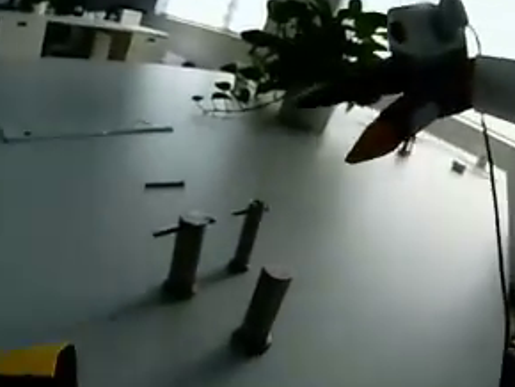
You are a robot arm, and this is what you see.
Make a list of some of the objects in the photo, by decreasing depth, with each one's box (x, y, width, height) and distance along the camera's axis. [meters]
- metal cylinder: [227, 201, 39, 72], 0.295 m
- metal cylinder: [162, 215, 51, 85], 0.255 m
- metal cylinder: [231, 266, 62, 91], 0.232 m

